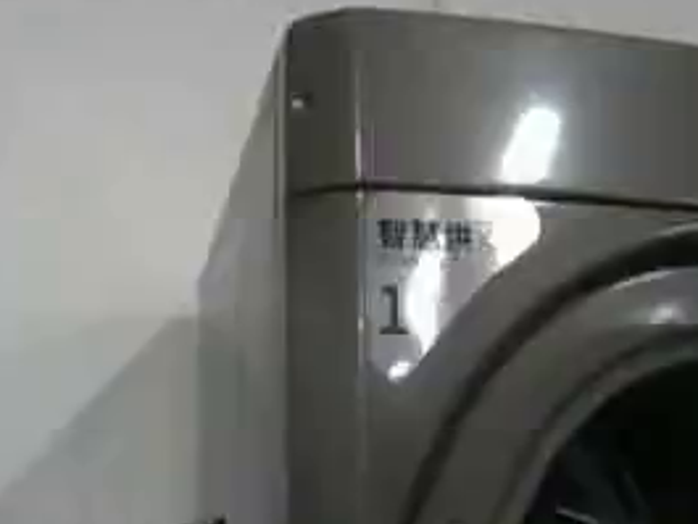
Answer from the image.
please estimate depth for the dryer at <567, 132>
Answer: 63.2 cm
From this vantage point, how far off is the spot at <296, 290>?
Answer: 58.7 cm
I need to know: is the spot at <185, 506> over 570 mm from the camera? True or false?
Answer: true
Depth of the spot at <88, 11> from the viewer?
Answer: 145.3 cm
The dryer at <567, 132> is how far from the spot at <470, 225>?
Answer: 10.6 cm
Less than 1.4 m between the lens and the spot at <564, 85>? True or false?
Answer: true
